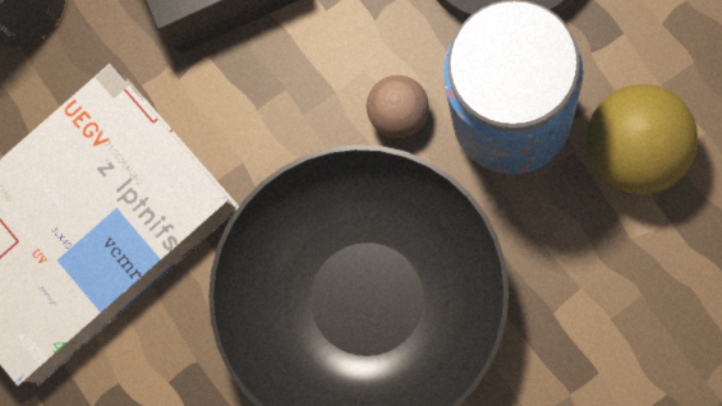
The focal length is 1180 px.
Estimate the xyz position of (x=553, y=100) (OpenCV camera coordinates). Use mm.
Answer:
(103, -55, 629)

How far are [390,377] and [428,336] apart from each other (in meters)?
0.035

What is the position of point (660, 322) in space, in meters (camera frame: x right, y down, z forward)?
(0.187, 0.074, 0.730)

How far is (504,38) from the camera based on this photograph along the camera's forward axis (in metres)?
0.637

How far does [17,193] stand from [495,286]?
0.307m

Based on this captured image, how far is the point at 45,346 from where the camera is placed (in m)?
0.740

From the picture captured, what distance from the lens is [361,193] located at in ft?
2.456

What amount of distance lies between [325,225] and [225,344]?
0.102 meters

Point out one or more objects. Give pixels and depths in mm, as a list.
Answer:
- ball (642, 138): 684 mm
- bowl (358, 295): 752 mm

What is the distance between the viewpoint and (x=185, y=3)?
74.3 cm

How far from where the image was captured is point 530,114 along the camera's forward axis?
62.9 cm

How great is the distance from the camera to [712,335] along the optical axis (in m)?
0.725

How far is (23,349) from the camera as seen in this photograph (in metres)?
0.742

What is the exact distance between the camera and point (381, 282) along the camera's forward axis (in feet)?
2.464
